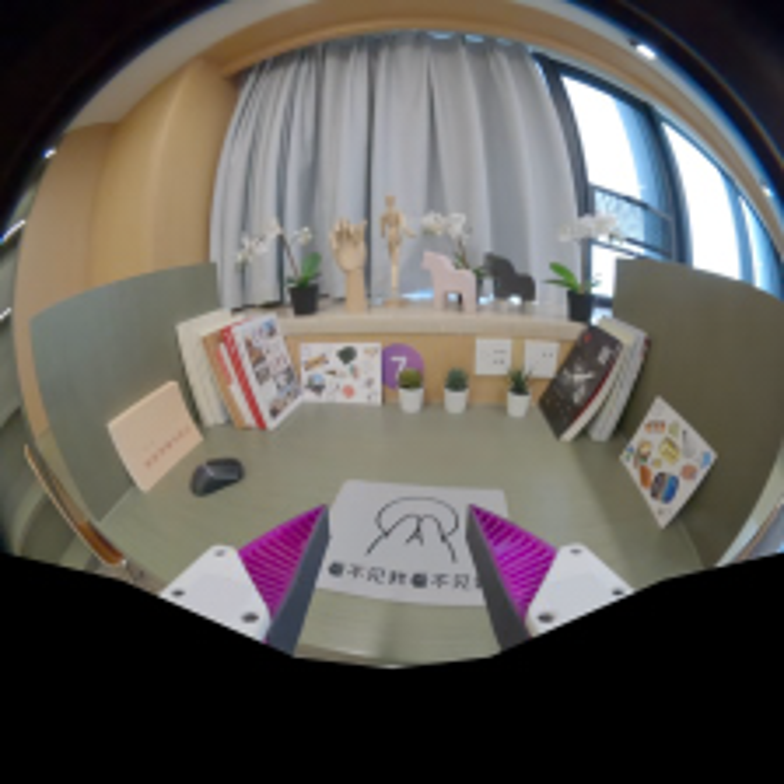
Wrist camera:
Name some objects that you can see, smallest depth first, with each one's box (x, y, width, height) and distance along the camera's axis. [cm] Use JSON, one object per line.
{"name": "white paper sheet", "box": [315, 480, 193, 126], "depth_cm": 36.8}
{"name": "book", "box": [588, 318, 63, 123], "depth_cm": 43.9}
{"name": "black computer mouse", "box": [189, 458, 56, 39], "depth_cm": 44.7}
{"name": "beige card", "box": [108, 382, 95, 112], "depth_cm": 47.2}
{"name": "white orchid plant", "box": [546, 214, 77, 80], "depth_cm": 48.0}
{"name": "book", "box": [539, 326, 84, 115], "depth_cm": 55.4}
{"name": "small potted plant", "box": [546, 262, 56, 60], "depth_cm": 61.4}
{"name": "book", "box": [220, 315, 81, 115], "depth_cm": 61.6}
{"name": "small potted plant", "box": [508, 371, 24, 45], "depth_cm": 63.2}
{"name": "white orchid plant", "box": [238, 217, 84, 70], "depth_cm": 67.7}
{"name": "small potted plant", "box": [444, 368, 25, 45], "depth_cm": 67.8}
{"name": "black horse figurine", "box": [483, 252, 53, 49], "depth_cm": 68.0}
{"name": "wooden mannequin figure", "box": [329, 217, 39, 95], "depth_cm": 68.0}
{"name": "small potted plant", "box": [399, 368, 25, 45], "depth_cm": 68.9}
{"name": "pink horse figurine", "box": [424, 252, 52, 60], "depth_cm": 70.2}
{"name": "white orchid plant", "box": [420, 214, 66, 66], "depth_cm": 71.1}
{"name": "book", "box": [301, 343, 81, 63], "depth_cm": 74.0}
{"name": "wooden mannequin figure", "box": [382, 196, 34, 108], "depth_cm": 74.6}

